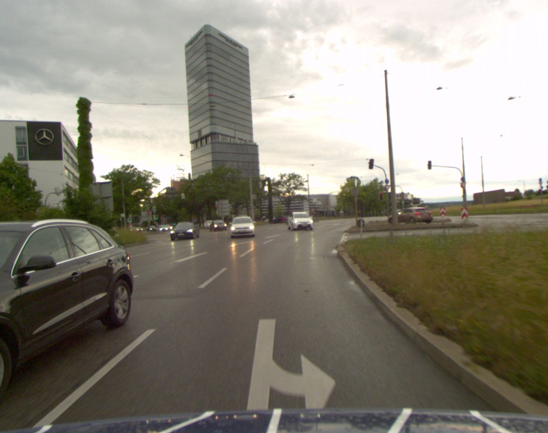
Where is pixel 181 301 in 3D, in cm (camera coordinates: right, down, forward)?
(-183, 169, 772)

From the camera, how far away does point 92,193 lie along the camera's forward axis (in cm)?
2607

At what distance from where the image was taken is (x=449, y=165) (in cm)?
4612

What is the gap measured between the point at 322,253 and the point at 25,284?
12.0 metres

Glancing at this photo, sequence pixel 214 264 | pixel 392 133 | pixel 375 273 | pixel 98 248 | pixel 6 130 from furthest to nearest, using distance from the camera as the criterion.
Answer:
pixel 6 130 > pixel 392 133 > pixel 214 264 > pixel 375 273 > pixel 98 248

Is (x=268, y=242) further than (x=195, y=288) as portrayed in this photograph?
Yes

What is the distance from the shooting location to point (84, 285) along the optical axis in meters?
4.68

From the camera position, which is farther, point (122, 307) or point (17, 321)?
point (122, 307)

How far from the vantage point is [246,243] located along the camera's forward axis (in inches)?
846

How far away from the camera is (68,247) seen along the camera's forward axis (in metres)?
4.75

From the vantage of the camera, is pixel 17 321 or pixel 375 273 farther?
pixel 375 273

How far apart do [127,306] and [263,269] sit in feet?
20.0

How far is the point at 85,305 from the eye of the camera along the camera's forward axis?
15.3 ft

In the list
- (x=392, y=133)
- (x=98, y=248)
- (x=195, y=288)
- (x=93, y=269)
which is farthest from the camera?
(x=392, y=133)

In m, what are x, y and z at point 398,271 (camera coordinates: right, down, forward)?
(2.42, 1.06, 7.44)

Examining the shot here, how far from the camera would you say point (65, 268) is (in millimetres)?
4489

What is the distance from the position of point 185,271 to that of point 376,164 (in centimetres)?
3177

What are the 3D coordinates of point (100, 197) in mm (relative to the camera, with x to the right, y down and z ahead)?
(-10793, -1172, 24137)

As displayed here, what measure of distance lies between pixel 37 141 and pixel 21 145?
2844 millimetres

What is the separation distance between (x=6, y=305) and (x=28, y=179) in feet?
242

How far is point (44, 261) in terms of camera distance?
4.83m

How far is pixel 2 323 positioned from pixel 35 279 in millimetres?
510

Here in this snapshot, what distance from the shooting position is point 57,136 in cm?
7499
